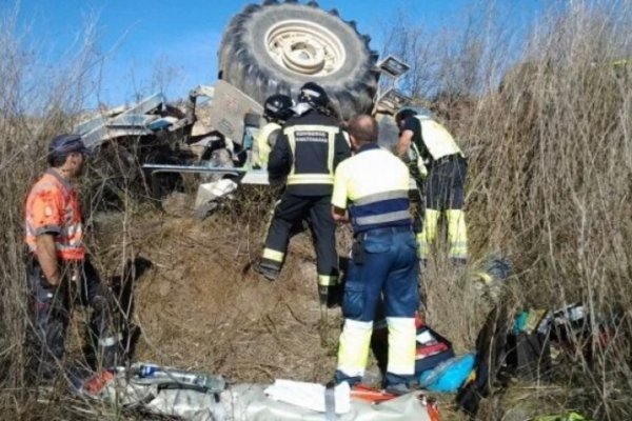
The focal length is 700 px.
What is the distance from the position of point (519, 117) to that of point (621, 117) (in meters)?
2.63

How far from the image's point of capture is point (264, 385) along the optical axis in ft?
13.3

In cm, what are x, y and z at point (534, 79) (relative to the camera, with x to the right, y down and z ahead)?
(206, -123, 661)

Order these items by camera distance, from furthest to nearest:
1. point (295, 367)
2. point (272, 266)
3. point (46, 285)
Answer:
point (272, 266), point (295, 367), point (46, 285)

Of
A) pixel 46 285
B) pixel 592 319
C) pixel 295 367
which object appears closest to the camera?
pixel 592 319

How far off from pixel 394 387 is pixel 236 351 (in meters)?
1.26

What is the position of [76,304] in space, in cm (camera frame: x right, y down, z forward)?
(-158, 62, 464)

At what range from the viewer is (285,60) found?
26.2 ft

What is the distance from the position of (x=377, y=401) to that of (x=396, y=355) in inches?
26.0

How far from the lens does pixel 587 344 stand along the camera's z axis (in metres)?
3.70

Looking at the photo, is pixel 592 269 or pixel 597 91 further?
pixel 597 91

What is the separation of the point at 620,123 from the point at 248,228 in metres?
3.41

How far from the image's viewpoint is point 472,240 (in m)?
6.33

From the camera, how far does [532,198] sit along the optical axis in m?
5.16

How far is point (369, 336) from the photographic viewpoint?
4.47 m

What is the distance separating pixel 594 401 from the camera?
3.43 m

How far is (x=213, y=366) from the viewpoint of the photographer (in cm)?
476

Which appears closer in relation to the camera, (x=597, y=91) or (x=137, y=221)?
(x=597, y=91)

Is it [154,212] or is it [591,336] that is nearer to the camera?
[591,336]

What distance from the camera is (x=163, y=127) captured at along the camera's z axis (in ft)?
23.1

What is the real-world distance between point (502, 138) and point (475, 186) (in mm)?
536

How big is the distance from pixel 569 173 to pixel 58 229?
3.15 metres

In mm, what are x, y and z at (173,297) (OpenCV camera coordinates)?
(-1184, 721, 5824)
